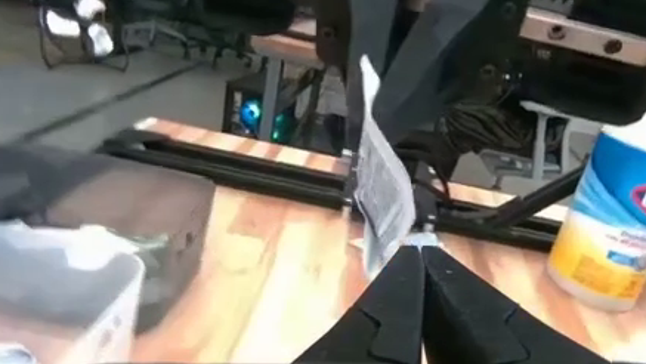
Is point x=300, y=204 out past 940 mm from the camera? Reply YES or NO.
NO

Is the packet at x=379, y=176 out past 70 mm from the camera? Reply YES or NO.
YES

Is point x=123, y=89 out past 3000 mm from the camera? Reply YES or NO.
YES

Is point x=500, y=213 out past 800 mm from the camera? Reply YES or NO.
NO

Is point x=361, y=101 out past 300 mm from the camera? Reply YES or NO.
NO

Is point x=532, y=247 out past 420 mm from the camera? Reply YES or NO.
YES

